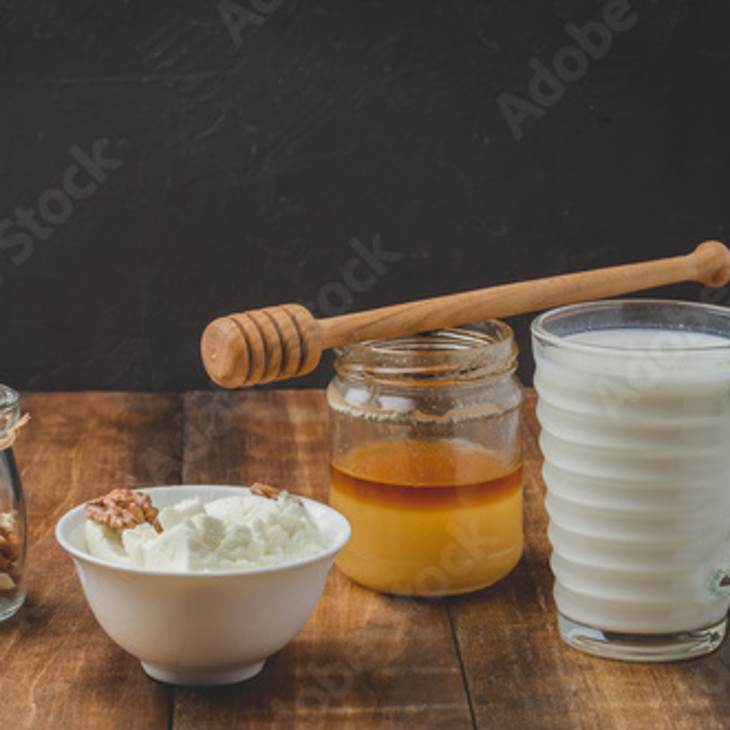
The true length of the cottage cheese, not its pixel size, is 3.0 inches.
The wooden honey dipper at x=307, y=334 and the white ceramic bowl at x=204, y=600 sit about 4.1 inches from each other.
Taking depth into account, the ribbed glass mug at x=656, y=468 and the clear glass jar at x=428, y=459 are 4.0 inches apart.
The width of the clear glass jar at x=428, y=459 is 2.7 inches.
